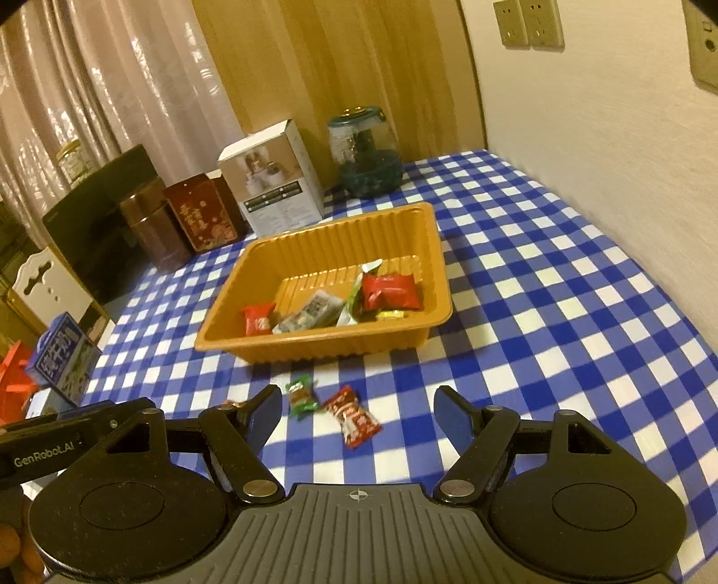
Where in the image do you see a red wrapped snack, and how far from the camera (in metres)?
(352, 416), 0.282 metres

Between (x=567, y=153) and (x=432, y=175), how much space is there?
281 mm

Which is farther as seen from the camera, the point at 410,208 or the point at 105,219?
the point at 105,219

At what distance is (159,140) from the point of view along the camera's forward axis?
4.039 feet

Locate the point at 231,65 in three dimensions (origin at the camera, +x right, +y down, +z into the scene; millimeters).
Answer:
(-245, -472, 487)

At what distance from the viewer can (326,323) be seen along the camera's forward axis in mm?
378

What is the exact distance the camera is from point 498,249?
40.5 centimetres

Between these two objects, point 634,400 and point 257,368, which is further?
point 257,368

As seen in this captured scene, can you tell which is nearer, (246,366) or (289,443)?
(289,443)

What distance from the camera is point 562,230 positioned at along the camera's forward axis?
0.395 metres

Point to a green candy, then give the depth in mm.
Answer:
(301, 395), 313 mm

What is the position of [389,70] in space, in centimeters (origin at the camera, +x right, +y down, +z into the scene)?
(6.1, -47.2, 53.7)

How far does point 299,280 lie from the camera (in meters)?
0.480

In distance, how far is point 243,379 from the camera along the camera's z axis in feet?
1.215

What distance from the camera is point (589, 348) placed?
26.4cm

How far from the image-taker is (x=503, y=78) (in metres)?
0.462

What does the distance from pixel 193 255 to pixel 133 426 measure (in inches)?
26.65

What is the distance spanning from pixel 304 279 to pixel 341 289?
0.073m

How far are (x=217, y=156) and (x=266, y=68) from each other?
3.336 feet
